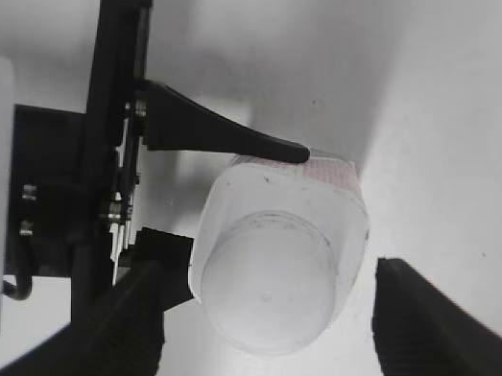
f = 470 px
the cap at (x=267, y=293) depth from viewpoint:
132 millimeters
